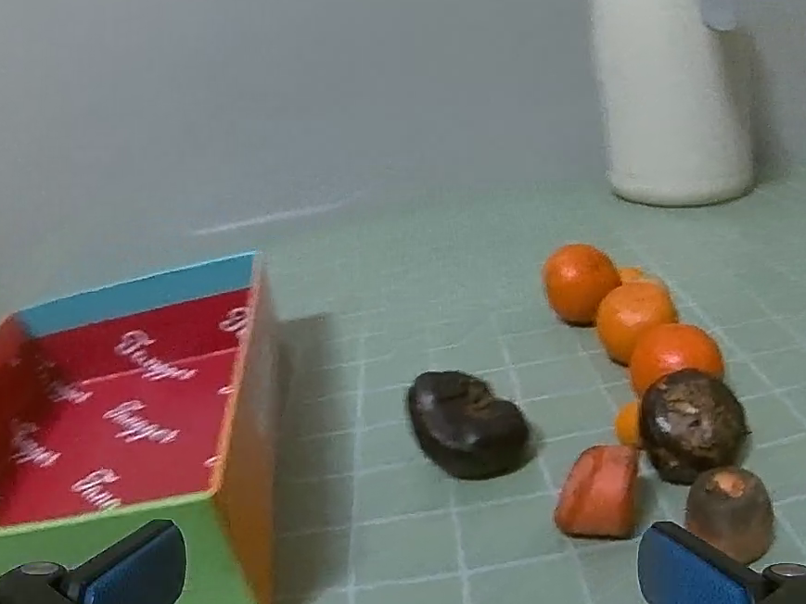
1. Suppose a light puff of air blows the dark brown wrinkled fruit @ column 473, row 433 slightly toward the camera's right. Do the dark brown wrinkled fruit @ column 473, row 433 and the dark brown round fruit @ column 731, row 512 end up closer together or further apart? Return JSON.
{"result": "closer together"}
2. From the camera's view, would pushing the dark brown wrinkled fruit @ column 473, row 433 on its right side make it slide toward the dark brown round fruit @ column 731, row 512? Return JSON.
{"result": "no"}
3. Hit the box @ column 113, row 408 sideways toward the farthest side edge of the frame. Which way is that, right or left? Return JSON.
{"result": "right"}
